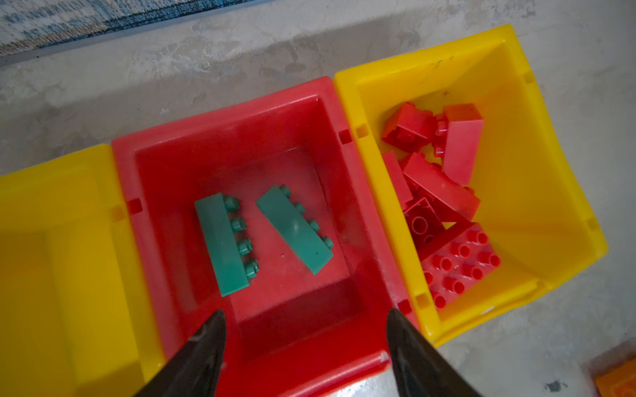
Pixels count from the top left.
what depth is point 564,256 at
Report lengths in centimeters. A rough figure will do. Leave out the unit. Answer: 14
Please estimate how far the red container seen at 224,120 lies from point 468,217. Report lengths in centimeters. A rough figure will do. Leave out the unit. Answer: 18
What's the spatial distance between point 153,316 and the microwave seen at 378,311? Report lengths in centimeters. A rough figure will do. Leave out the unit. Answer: Not in this picture
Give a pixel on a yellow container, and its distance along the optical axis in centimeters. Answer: 516,172, 15 cm
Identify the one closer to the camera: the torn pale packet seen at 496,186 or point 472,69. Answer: Not in frame
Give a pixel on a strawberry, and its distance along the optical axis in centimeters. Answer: Not in frame
